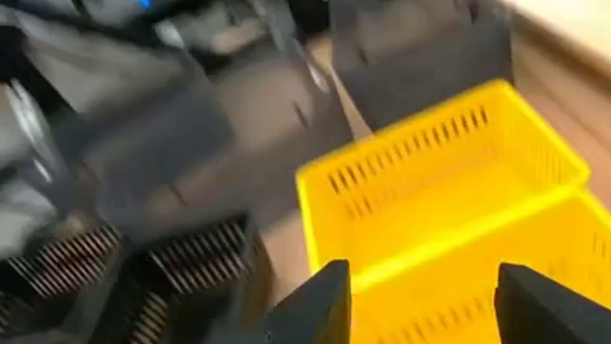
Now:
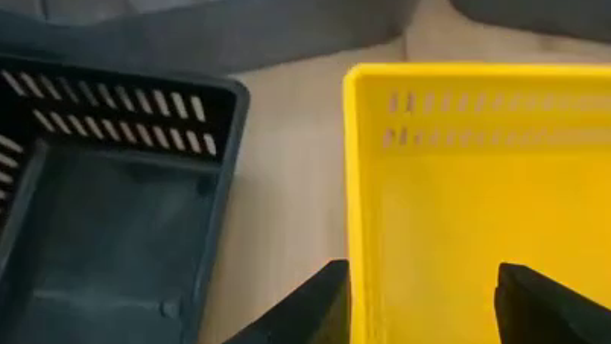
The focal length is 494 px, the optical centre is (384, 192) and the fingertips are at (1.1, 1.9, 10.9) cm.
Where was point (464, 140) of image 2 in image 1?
[392, 197]
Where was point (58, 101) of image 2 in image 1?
[175, 262]
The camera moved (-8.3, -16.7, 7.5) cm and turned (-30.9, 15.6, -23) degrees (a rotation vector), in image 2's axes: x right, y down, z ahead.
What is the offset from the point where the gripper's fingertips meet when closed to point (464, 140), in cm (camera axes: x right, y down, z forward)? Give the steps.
In image 1: (392, 197)
Lens distortion: small
With the camera's turn undone = (392, 197) rotated by (30.9, -15.6, 23) degrees = (304, -123)
Parallax in y = -123 − 140 = -263 px
Pixels from centre = -123 − 192 = -315 px
Depth = (focal length × move down − pixels from centre × move ahead) / parallax = (494 × (-16.7) − (-315) × 7.5) / (-263) = (-8249.8 − (-2362.5)) / (-263) = -5887.3 / (-263) = 22.4 cm
Right of the camera = (x − centre x) × depth / focal length = (464 − 384) × 22.4 / 494 = 3.6 cm
Down from the camera = (y − centre y) × depth / focal length = (140 − 192) × 22.4 / 494 = -2.4 cm
From the fingertips = (right, down, depth) − fingertips = (3.6, -2.4, 22.4) − (1.1, 1.9, 10.9) = (2.5, -4.3, 11.5) cm
Between the fingers? no
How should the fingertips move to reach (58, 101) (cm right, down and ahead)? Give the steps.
In image 1: (175, 262)
Lens distortion: small
With the camera's turn undone = (175, 262) rotated by (30.9, -15.6, 23) degrees = (-6, -183)
Parallax in y = -183 − 101 = -284 px
Pixels from centre = -183 − 192 = -375 px
Depth = (focal length × move down − pixels from centre × move ahead) / parallax = (494 × (-16.7) − (-375) × 7.5) / (-284) = (-8249.8 − (-2812.5)) / (-284) = -5437.3 / (-284) = 19.1 cm
Right of the camera = (x − centre x) × depth / focal length = (58 − 384) × 19.1 / 494 = -12.6 cm
Down from the camera = (y − centre y) × depth / focal length = (101 − 192) × 19.1 / 494 = -3.5 cm
From the fingertips = (right, down, depth) − fingertips = (-12.6, -3.5, 19.1) − (1.1, 1.9, 10.9) = (-13.7, -5.4, 8.2) cm
Between the fingers? no
